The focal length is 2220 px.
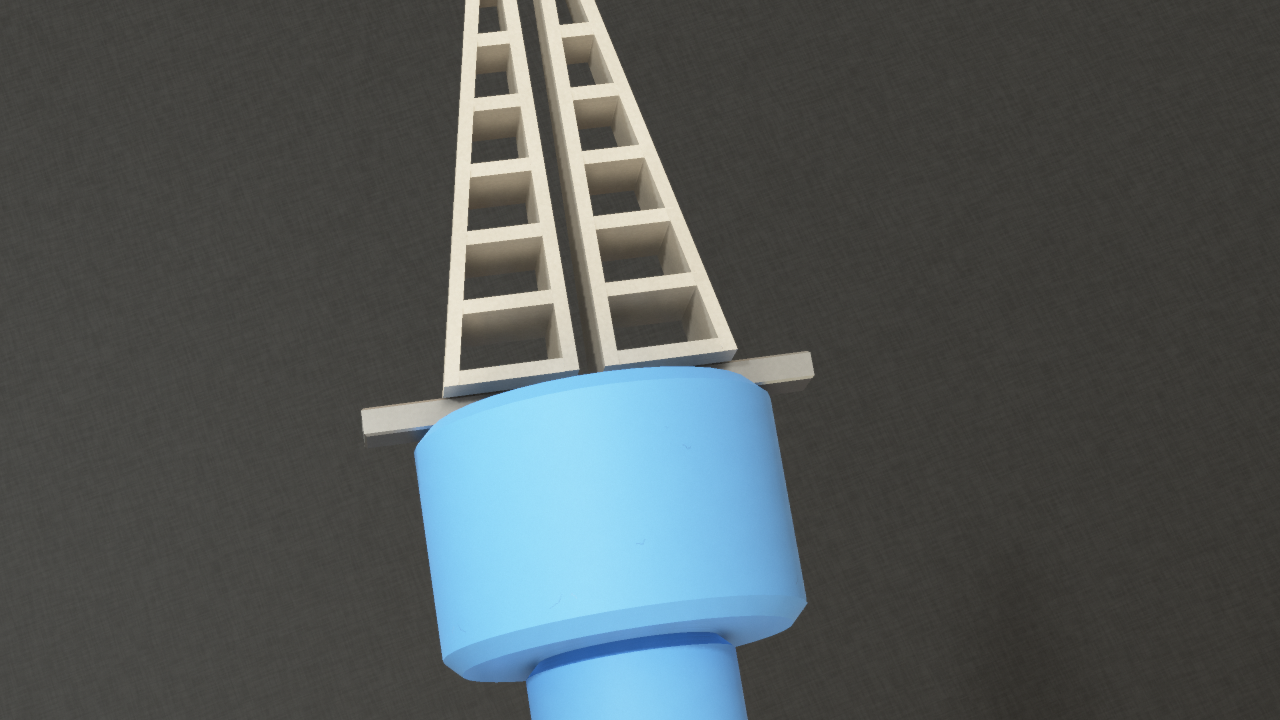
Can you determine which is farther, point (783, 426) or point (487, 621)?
point (783, 426)

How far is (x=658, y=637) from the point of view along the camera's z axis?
1.435 ft

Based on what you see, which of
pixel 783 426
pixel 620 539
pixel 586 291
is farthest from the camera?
pixel 783 426

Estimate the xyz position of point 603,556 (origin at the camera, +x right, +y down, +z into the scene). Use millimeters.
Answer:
(-7, 37, 422)

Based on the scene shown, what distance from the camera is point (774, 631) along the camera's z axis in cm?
46.4

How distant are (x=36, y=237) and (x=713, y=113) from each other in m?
0.45

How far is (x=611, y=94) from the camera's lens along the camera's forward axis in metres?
0.48

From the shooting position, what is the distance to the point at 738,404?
1.454 feet

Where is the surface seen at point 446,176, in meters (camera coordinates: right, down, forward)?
(-0.126, -0.120, 1.451)

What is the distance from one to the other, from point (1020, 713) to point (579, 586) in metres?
0.93

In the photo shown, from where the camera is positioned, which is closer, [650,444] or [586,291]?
[650,444]

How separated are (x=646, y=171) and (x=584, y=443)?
7.5 cm

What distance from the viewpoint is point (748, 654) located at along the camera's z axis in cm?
131.9

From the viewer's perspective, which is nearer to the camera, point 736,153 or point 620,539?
point 620,539

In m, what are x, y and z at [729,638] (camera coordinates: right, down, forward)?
(0.019, 0.058, 0.463)

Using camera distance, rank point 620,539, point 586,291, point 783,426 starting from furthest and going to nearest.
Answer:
point 783,426, point 586,291, point 620,539

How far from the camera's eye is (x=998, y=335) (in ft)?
4.60

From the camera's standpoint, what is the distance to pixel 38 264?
56.25 inches

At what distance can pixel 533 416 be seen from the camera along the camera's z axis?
0.43 m

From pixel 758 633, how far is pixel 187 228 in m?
1.03

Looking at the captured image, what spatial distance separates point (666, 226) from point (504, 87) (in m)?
1.02

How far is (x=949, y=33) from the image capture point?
1491 millimetres

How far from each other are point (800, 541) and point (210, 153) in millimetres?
466
